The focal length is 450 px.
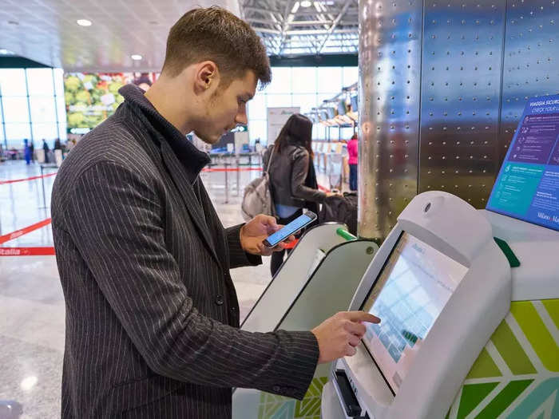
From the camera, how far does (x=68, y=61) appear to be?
14.3 m

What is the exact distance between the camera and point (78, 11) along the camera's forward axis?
901cm

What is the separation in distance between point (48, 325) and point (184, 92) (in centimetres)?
323

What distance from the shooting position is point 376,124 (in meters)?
1.89

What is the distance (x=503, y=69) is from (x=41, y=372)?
311 cm

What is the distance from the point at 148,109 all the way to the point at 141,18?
9788 mm

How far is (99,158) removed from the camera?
824 millimetres

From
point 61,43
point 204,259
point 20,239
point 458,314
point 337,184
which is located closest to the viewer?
point 458,314

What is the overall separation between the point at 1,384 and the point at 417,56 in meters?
2.99

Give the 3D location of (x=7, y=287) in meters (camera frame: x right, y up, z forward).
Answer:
(-2.66, -0.77, 4.38)

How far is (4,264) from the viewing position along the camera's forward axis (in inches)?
202

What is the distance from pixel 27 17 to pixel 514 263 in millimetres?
11196

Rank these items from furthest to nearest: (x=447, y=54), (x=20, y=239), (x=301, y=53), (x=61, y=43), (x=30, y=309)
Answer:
(x=301, y=53) → (x=61, y=43) → (x=20, y=239) → (x=30, y=309) → (x=447, y=54)

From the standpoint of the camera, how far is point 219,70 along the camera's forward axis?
3.35 feet

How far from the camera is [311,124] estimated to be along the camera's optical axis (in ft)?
11.9

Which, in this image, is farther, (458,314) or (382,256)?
(382,256)

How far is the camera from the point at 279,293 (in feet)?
6.72

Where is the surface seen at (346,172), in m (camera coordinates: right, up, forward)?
(1.79, 0.99, 12.02)

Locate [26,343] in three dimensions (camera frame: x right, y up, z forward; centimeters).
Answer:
(-184, -98, 325)

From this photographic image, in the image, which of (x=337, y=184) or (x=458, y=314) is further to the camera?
(x=337, y=184)

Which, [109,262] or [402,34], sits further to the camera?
[402,34]

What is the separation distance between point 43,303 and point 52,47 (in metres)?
11.0

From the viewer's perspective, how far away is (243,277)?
4.68m
